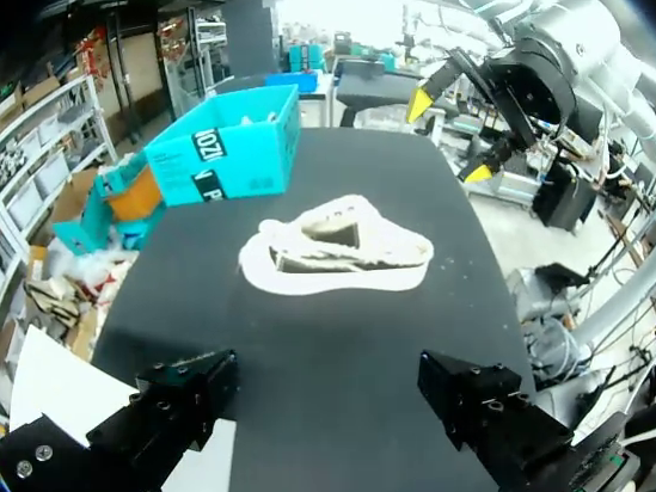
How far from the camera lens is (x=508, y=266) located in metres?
1.299

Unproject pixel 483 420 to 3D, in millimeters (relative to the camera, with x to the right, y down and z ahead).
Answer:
(44, 47, 48)

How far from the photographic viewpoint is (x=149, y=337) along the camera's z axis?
0.287 meters

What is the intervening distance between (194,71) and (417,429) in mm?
3543

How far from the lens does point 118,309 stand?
0.314m

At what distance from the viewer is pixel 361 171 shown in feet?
1.854

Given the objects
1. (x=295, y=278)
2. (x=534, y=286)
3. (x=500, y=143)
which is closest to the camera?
(x=500, y=143)

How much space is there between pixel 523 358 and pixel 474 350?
9.3 cm

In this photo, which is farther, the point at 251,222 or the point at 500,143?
the point at 251,222

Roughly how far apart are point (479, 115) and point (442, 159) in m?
3.365

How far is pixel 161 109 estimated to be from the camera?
8.015ft

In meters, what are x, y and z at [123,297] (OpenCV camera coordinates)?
(-0.362, 0.082, 0.331)

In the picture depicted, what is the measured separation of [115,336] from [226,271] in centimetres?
23.0

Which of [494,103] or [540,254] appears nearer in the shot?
[494,103]

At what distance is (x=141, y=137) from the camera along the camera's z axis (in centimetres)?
190.3

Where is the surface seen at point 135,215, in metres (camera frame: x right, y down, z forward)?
(-1.252, -0.230, 1.294)

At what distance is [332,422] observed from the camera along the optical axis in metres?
0.226

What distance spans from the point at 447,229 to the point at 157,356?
1.715ft

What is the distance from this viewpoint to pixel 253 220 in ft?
1.480

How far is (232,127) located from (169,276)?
0.279 meters

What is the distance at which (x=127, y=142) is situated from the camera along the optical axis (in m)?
1.754

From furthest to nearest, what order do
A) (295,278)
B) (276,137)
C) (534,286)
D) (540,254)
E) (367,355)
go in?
(540,254) → (534,286) → (276,137) → (295,278) → (367,355)

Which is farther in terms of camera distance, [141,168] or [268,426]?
[141,168]
